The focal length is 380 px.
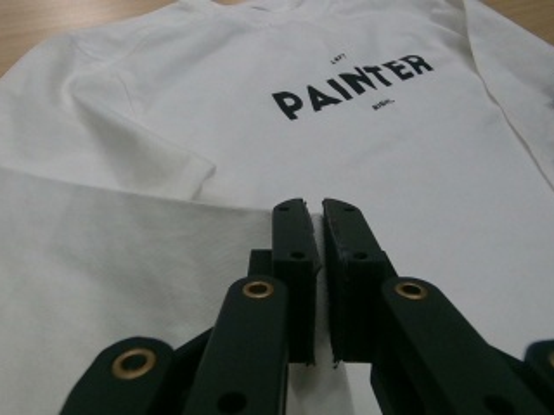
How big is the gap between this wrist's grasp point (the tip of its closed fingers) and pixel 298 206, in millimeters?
9

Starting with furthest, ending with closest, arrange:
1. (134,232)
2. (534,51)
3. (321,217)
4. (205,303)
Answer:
(534,51) > (134,232) > (205,303) > (321,217)

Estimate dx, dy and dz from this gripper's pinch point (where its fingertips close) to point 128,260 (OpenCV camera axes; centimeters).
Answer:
(-7.4, 1.5, 4.8)

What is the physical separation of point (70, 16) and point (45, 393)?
0.948 feet

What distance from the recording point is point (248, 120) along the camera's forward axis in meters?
0.234

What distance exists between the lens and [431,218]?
20.1 centimetres

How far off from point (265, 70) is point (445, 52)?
16.0cm

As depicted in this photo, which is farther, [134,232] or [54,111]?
[54,111]

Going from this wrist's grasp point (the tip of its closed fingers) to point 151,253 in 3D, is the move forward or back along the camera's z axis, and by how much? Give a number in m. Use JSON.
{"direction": "forward", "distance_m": 0.049}

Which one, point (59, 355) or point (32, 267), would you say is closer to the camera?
point (59, 355)

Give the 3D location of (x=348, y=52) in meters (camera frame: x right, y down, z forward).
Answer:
(0.056, -0.121, 0.291)

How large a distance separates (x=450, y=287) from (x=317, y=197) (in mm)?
78

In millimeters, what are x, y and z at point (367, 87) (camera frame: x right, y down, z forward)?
(65, -86, 268)

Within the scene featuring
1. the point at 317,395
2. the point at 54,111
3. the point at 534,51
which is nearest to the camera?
the point at 317,395

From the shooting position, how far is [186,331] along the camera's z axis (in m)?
0.137

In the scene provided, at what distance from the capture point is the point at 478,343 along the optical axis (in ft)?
0.188

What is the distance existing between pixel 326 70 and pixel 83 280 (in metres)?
0.213

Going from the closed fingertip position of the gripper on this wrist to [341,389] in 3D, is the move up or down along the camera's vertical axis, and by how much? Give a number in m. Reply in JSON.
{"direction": "down", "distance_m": 0.036}

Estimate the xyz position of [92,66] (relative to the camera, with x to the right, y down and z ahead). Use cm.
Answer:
(-12.5, -9.6, 25.6)

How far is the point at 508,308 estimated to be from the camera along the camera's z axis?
0.172m

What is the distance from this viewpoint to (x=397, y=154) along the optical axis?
0.753 feet

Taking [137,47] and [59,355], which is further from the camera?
[137,47]

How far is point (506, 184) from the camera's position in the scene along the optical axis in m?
0.224

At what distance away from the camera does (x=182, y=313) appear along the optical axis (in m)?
0.143

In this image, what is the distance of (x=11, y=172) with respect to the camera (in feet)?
0.627

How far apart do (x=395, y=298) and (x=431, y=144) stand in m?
0.194

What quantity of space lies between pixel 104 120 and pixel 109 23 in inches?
4.75
